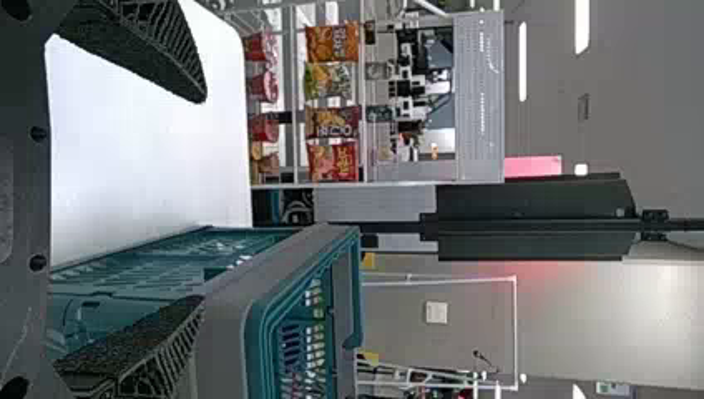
[request] Which lies at the greater depth: point column 138, row 110 or point column 628, row 157? Tell me briefly.
[reply] Point column 628, row 157, by depth.
[request] what depth is point column 493, row 24 at
In feet, please. Tell me briefly.
[reply] Close to 4.7 ft.
[request] Of point column 572, row 133 and point column 557, row 358, which is a longer way from the camera? Tell me briefly.
[reply] Point column 572, row 133 sits farther back.
[request] When you look at this photo, can you tell me which of the two, point column 576, row 68 or point column 312, row 78, is positioned farther away from the camera that took it? Tell me briefly.
[reply] I think point column 576, row 68.
[request] What's the spatial distance between point column 138, row 110 and point column 493, row 24, in feet? Tell me briefly.
[reply] 4.7 ft
